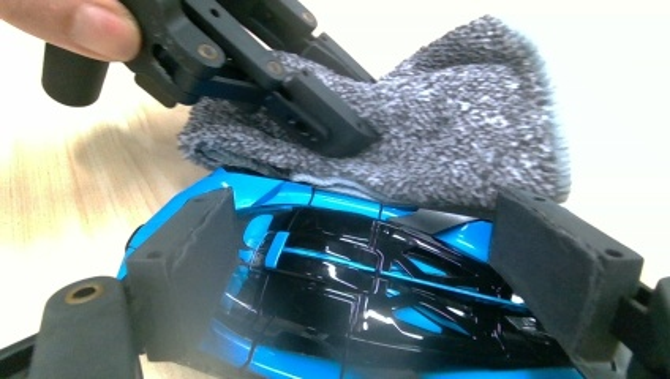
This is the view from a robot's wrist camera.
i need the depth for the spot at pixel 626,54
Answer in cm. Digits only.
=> 19.1
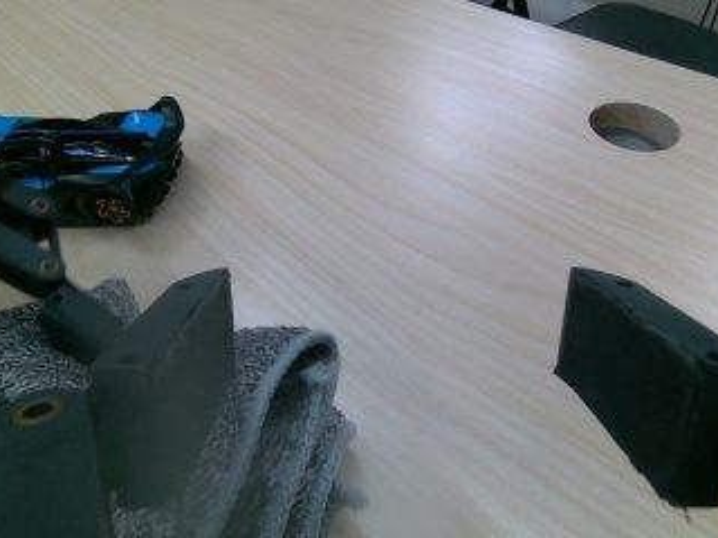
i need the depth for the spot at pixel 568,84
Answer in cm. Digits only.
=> 31.1
